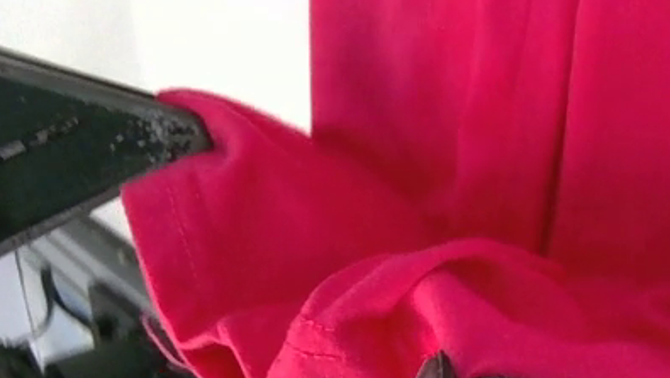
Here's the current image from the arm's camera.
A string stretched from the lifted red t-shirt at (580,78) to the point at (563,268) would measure 2.1 inches.
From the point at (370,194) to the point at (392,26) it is 2.4 inches.
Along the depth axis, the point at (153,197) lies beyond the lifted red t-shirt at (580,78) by 1.7 inches.
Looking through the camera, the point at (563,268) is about 8.1 inches away.
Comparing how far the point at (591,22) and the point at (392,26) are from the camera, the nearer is the point at (591,22).
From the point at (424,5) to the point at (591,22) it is 2.8 inches.
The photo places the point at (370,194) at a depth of 9.8 inches.
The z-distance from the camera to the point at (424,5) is 9.9 inches.
